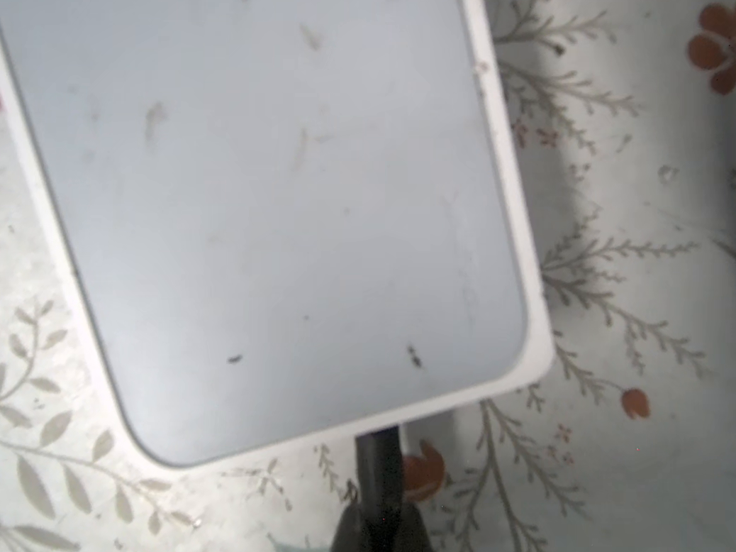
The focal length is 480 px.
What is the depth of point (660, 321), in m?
0.098
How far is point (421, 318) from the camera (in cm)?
7.5
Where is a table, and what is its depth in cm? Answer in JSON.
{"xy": [647, 213], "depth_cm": 9.6}
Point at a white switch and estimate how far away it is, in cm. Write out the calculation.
Position in the image: (243, 138)
Endpoints: (21, 166), (495, 61)
Size in pixels = √((495 − 21)² + (166 − 61)²) = 485 px
Physical size ≈ 7.3 cm
Depth = focal length × physical size ÷ size in pixels = 480 × 7.3 ÷ 485 = 7.2 cm
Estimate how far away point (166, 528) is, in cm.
9.8
